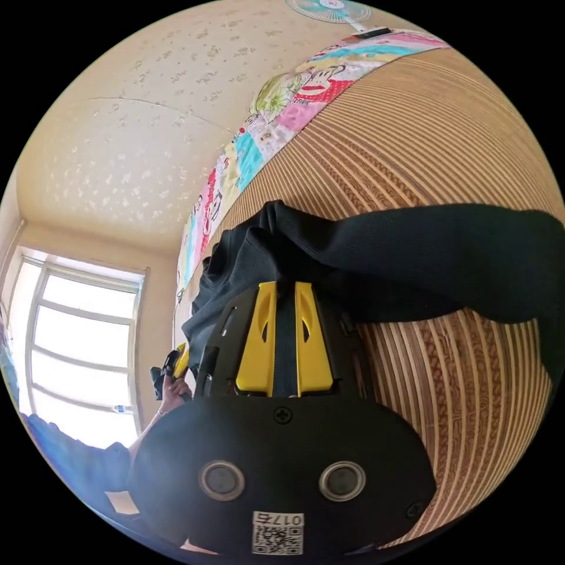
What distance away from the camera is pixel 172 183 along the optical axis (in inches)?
39.40

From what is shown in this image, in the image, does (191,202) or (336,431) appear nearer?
(336,431)

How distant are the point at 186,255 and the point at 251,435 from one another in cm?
120.9

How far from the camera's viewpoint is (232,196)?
521 mm

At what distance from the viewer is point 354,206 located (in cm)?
18.0

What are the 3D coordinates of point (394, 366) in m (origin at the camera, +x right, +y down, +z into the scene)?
(0.103, 0.073, 0.123)

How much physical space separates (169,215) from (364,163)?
165.8 centimetres

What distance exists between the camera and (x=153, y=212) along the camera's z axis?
45.63 inches

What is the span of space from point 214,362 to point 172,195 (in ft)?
5.21

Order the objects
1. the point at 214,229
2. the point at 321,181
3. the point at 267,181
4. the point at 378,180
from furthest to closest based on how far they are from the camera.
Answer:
the point at 214,229
the point at 267,181
the point at 321,181
the point at 378,180

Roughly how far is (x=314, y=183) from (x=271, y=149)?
296mm

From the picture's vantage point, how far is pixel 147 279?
4.472ft

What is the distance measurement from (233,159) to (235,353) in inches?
36.46

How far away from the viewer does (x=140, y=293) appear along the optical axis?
127.9 centimetres

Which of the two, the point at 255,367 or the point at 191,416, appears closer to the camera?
the point at 191,416

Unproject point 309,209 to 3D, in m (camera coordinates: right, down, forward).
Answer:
(0.041, -0.121, 0.237)

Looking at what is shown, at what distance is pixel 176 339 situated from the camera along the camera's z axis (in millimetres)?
857

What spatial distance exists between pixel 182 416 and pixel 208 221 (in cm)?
82.2

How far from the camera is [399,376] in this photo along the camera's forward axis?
11.7 centimetres

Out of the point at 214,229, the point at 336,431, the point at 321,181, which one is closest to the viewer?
the point at 336,431

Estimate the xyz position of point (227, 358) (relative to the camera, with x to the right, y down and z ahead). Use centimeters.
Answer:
(-2.5, 3.2, 6.8)

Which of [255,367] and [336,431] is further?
[255,367]

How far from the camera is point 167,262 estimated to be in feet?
5.15
